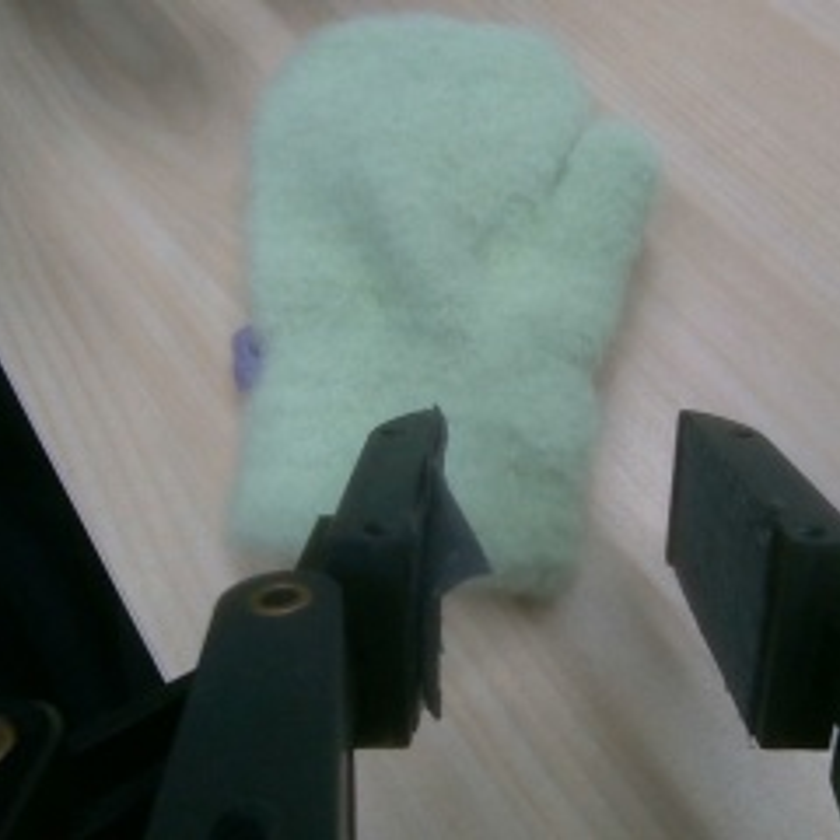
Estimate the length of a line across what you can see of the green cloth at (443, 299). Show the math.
Real size ≈ 6.4 cm
Endpoints: (249, 273), (616, 323)
Size in pixels = √((616 - 249)² + (323 - 273)²) = 370 px
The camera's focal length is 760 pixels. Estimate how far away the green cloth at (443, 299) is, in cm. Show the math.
Distance = focal length × real size / size in pixels = 760 × 6.4 / 370 = 13.1 cm
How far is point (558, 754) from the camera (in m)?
0.121
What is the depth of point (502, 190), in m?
0.133
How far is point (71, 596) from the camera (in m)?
0.216
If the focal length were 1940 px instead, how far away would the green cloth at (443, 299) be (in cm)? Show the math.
Distance = focal length × real size / size in pixels = 1940 × 6.4 / 370 = 33.6 cm
